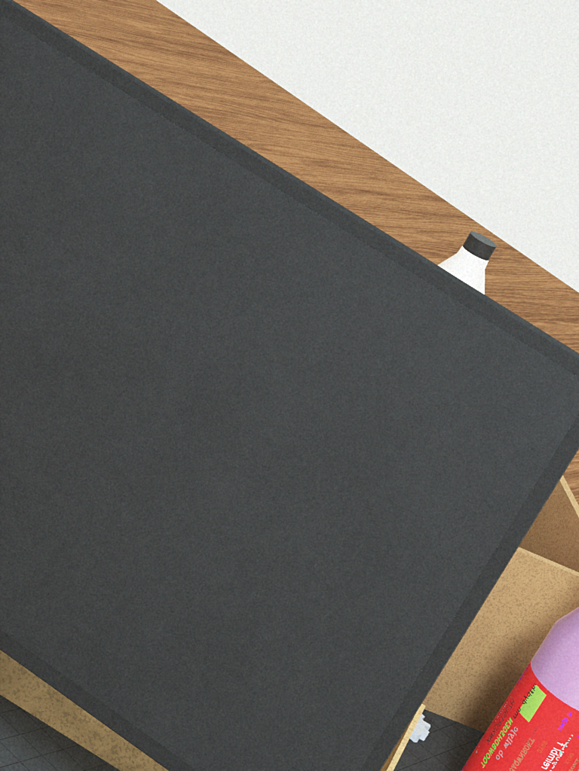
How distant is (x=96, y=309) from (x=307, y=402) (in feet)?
0.44

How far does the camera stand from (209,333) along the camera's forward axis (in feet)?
3.56

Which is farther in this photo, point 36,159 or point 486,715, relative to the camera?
point 486,715

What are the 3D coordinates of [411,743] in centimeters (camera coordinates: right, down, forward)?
(10.2, 29.9, 162.8)

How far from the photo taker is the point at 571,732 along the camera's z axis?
147.1 cm

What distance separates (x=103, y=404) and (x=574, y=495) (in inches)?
140.13

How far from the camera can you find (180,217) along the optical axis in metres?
1.08

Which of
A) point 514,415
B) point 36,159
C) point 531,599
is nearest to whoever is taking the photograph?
point 514,415

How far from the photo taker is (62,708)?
137.9cm

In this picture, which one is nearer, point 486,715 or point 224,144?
point 224,144

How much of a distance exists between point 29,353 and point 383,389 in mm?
215

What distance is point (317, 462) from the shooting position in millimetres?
1074

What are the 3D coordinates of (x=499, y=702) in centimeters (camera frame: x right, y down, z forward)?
(18.3, 27.6, 170.2)

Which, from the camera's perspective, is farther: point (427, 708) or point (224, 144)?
point (427, 708)

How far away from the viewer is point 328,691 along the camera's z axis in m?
1.09

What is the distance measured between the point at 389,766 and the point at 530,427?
461 mm

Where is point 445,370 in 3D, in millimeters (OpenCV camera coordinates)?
(83, -8, 1040)

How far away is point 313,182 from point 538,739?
465.3cm

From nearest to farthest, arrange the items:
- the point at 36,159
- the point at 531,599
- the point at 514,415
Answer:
the point at 514,415
the point at 36,159
the point at 531,599

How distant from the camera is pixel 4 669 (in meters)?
1.38

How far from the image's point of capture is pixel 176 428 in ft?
3.61

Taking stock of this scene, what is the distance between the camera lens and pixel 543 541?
184.2 cm

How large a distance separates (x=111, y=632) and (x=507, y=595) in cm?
59.7
